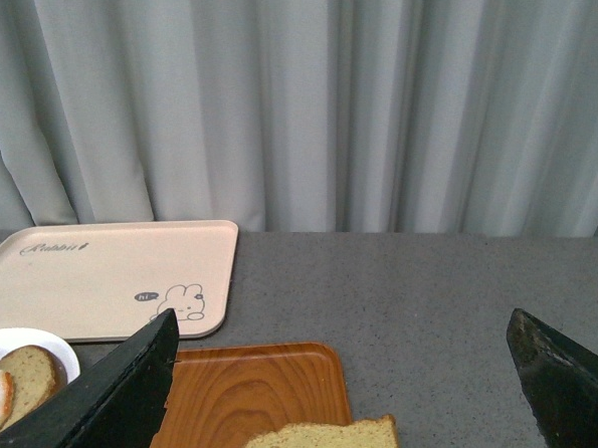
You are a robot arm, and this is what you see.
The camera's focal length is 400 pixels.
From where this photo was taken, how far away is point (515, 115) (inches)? ~24.0 in.
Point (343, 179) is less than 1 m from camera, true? Yes.
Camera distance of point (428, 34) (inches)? ~22.7 in.
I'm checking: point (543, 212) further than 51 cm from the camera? Yes.
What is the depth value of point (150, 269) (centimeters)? ~59.8 cm.
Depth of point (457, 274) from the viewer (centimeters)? ~58.8 cm.
